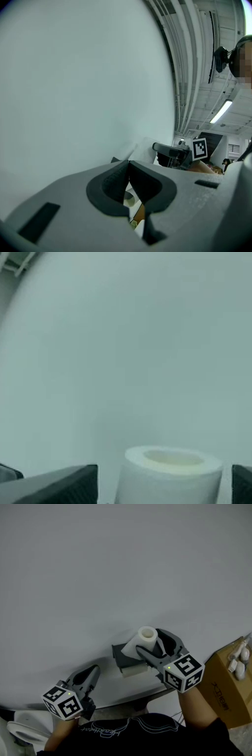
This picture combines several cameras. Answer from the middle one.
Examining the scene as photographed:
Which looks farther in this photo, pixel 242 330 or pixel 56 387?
pixel 56 387

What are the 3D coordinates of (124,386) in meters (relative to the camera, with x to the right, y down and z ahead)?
(-0.002, 0.011, 0.227)

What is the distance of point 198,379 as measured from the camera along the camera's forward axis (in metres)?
0.161

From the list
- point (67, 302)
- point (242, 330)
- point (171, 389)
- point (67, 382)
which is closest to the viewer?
point (242, 330)

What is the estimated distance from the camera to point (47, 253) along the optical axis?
3.824ft

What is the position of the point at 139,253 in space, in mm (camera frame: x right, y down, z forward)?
(17, -240, 299)

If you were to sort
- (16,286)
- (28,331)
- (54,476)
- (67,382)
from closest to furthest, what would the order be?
(54,476), (67,382), (28,331), (16,286)

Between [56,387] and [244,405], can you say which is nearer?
[244,405]

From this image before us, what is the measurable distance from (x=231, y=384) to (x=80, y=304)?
0.372 meters

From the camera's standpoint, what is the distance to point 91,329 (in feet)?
1.065

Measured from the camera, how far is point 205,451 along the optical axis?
0.452ft

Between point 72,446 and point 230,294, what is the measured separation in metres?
0.307

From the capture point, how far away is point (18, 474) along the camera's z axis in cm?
17.5

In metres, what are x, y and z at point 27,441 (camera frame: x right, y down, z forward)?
(-0.253, 0.154, 0.412)

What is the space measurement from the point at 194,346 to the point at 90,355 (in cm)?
18.4

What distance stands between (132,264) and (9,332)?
1092mm

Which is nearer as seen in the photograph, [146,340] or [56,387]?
[146,340]

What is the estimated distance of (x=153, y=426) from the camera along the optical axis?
182 millimetres

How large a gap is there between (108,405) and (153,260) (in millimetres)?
247

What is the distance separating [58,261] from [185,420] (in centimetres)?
94.1

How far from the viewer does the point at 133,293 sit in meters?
0.270

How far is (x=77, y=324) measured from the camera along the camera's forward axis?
37.4cm

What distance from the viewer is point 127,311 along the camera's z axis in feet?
0.873
